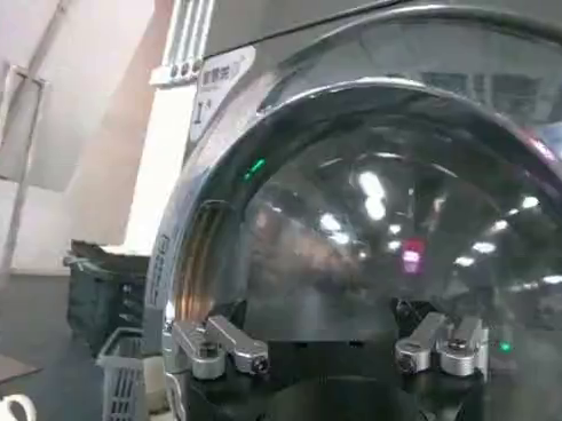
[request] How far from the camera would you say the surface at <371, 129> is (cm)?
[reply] Somewhere near 37.8 cm.
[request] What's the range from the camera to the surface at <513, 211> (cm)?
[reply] I'd estimate 29.6 cm.
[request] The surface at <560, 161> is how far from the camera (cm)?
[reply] Roughly 24.8 cm.
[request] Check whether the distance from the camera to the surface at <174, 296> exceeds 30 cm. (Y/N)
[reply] Y.
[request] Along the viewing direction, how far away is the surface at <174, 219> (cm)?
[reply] It's roughly 45.8 cm from the lens.
